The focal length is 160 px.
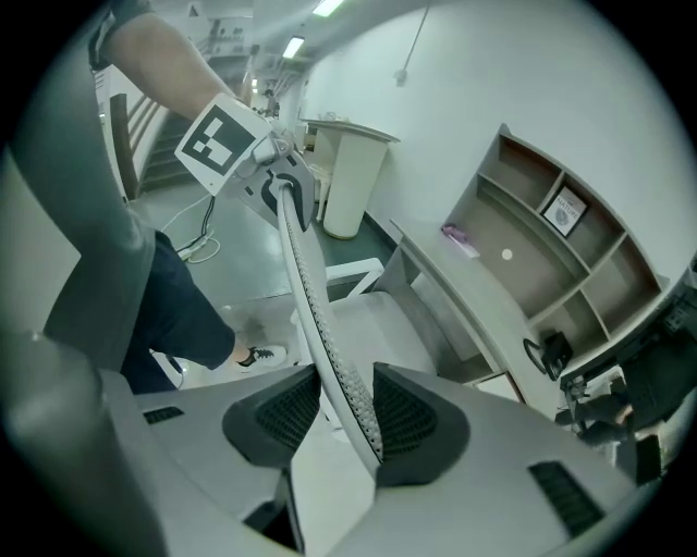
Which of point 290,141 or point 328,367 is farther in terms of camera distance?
point 290,141

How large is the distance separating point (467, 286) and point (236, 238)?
126.5 cm

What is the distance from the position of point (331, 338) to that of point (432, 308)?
1007 mm

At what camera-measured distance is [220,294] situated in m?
0.694

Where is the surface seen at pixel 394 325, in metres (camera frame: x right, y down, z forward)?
(0.200, 0.190, 0.677)

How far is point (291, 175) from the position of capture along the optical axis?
17.4 cm

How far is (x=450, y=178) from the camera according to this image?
784mm

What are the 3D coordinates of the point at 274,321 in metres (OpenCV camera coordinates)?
(-0.453, 0.246, 0.948)

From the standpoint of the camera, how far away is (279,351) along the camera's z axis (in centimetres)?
81.8

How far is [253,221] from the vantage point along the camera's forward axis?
108.1 centimetres

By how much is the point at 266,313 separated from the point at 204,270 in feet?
1.419

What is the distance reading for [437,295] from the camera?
3.016 feet

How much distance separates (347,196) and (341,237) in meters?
0.324

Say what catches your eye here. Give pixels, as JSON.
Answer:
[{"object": "backrest", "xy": [305, 284]}]

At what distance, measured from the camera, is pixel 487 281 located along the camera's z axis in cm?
59.0

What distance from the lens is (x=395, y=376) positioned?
82 mm

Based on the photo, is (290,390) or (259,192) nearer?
(290,390)

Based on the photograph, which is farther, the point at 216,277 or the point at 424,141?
the point at 424,141
